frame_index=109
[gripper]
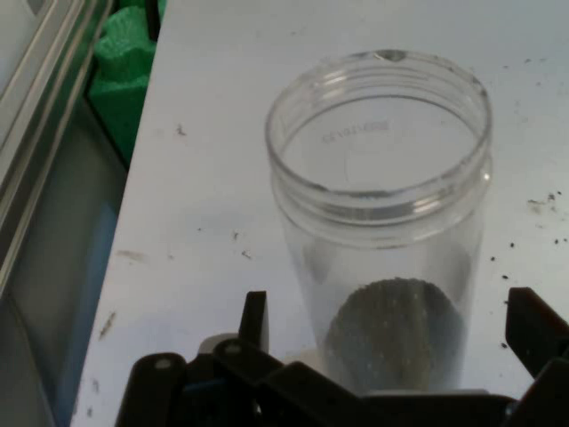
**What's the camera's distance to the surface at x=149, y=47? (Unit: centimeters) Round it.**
66 cm

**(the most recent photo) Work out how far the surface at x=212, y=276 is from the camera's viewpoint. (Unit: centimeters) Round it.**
35 cm

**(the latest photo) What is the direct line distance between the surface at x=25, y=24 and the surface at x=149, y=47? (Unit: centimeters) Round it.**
16 cm

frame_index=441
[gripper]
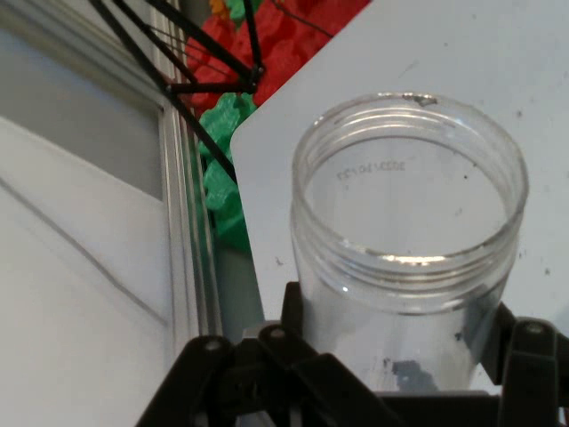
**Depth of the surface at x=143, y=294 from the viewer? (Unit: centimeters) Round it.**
82 cm

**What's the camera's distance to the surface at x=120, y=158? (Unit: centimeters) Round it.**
98 cm

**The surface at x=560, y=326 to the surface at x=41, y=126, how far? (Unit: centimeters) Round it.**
78 cm

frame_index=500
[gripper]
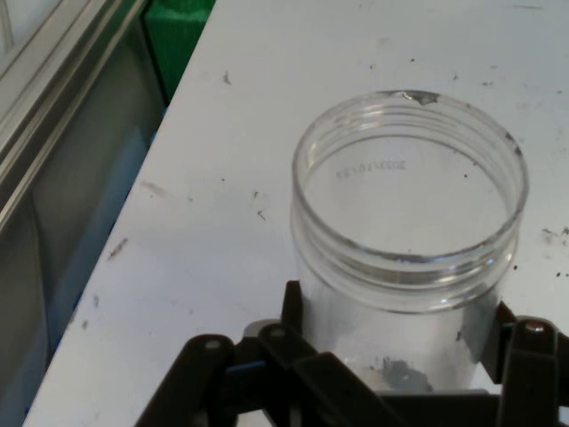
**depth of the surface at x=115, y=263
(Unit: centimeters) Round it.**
35 cm

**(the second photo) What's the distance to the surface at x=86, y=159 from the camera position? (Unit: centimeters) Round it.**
90 cm

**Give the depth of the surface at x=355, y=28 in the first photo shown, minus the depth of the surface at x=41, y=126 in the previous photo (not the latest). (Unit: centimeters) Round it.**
-35 cm

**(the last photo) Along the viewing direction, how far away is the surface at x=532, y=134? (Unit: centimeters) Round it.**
40 cm

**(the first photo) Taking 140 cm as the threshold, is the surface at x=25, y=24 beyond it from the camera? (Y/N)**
N

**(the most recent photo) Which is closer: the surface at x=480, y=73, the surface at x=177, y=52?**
the surface at x=480, y=73

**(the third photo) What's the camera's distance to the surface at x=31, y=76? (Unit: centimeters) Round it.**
49 cm

